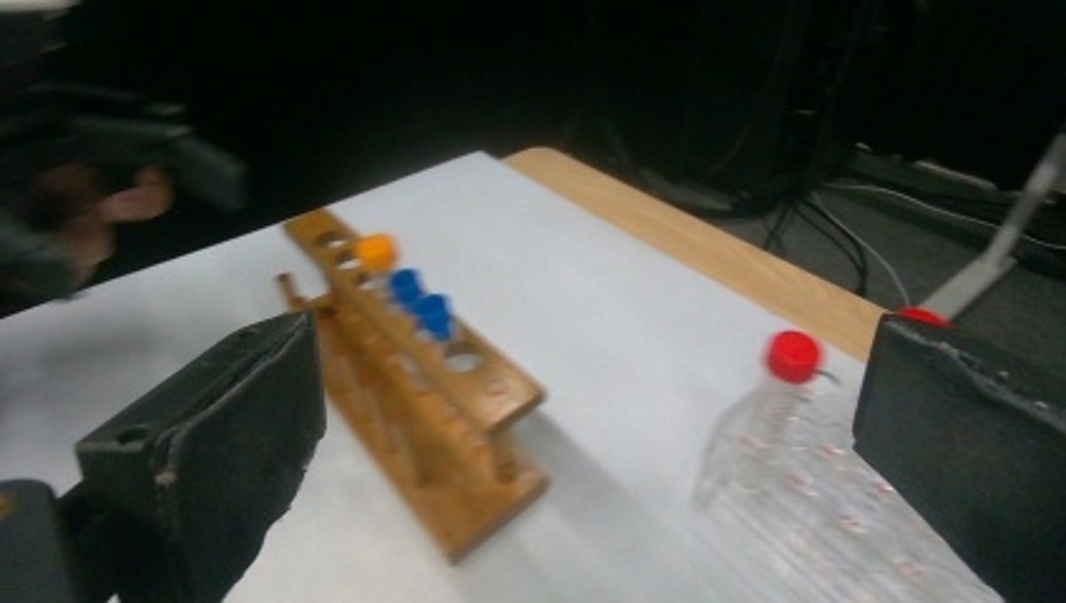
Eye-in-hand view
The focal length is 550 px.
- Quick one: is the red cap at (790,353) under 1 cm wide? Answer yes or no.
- No
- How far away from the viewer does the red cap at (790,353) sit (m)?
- The range from the camera to the red cap at (790,353) is 0.216 m.
